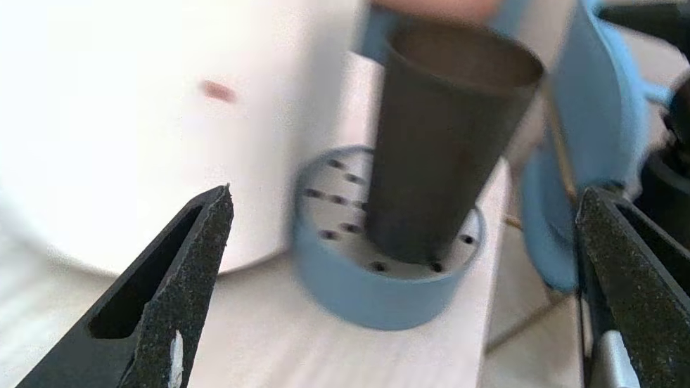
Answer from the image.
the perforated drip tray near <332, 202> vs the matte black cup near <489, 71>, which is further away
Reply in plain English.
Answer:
From the camera's viewpoint, the farther of the perforated drip tray near <332, 202> and the matte black cup near <489, 71> is the perforated drip tray.
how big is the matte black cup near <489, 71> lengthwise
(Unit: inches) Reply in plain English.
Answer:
The overall length of the matte black cup near <489, 71> works out to 5 inches.
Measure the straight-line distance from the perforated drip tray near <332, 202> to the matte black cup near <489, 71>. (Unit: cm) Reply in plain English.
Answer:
The estimated distance from the matte black cup near <489, 71> to the perforated drip tray near <332, 202> is 12 centimetres.
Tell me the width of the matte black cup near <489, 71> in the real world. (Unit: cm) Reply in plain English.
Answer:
A gripper closing on the matte black cup near <489, 71> needs an opening of about 6 centimetres.
